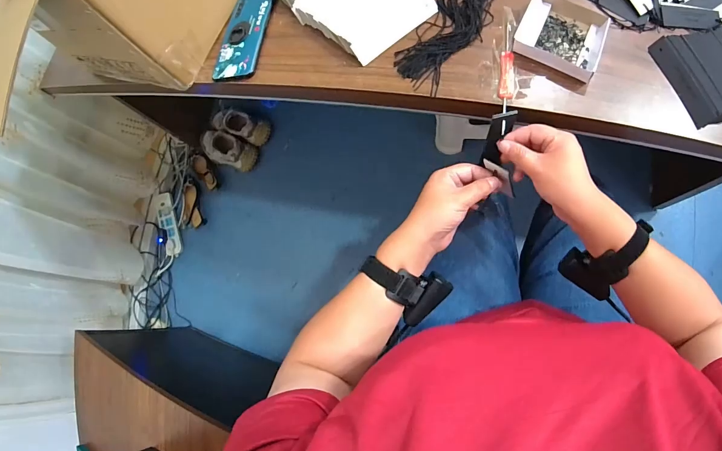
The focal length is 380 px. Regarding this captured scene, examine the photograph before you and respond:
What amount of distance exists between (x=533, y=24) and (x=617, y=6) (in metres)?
0.15

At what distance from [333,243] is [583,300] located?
84.3cm

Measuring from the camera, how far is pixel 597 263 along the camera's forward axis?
0.34 m

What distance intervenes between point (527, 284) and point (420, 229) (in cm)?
29.5

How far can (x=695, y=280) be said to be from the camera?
0.860 ft

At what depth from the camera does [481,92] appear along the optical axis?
39.3 centimetres

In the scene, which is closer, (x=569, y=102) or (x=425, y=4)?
(x=569, y=102)

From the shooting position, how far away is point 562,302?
495 millimetres

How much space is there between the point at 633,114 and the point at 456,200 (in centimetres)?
24.4

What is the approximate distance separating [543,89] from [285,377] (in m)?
0.43

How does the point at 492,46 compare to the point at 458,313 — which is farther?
the point at 458,313

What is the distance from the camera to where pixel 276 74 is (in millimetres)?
464

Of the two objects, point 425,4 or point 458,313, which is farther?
point 458,313

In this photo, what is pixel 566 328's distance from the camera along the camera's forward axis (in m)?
0.27

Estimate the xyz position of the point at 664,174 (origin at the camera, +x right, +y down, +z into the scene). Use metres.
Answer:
(1.006, -0.139, 0.940)

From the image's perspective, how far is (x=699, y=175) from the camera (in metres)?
0.86

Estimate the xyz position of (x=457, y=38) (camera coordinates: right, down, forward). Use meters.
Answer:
(0.114, -0.227, 0.404)

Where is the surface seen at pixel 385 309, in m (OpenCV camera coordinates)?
(0.025, 0.092, 0.402)

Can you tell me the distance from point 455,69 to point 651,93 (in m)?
0.26

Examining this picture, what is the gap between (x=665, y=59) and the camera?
1.080 feet

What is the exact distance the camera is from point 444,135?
3.524 feet
